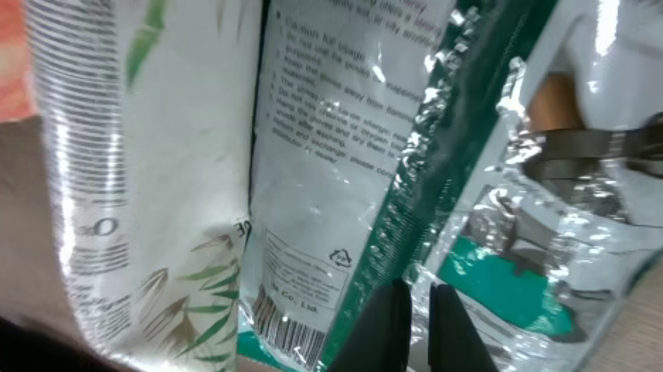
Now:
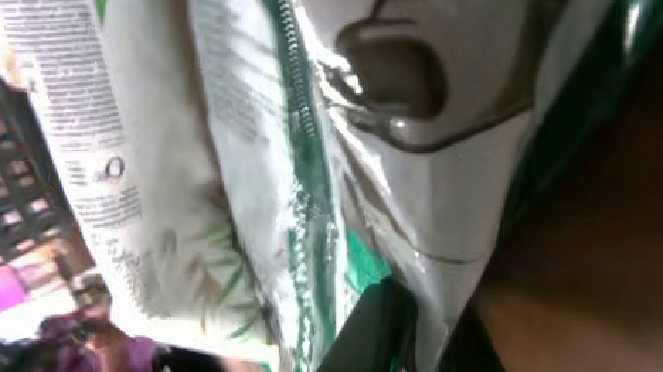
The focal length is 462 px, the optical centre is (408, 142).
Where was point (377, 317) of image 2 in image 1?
on the gripper
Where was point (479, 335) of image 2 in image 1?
on the gripper
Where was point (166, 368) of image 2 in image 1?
out of view
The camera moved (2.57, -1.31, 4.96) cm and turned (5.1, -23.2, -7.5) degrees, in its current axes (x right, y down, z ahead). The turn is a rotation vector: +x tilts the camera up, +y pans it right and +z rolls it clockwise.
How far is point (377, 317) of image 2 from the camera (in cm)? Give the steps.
Match in image 1: it moves with the camera, so can't triangulate
Depth: about 7.8 cm
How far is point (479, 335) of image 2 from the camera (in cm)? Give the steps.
Match in image 1: it moves with the camera, so can't triangulate
Depth: about 7.0 cm
